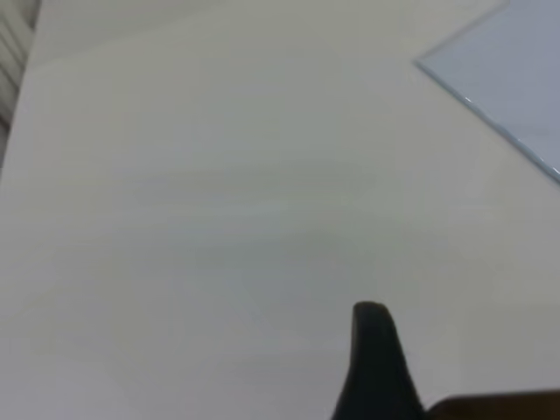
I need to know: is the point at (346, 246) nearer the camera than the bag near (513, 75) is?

Yep.

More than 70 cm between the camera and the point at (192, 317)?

Nope.

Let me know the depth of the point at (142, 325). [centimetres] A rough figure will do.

About 51 cm.

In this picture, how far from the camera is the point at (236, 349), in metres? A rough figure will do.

About 0.49 m.

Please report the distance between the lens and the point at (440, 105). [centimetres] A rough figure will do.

About 61 cm.

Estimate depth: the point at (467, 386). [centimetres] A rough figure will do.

About 47 cm.

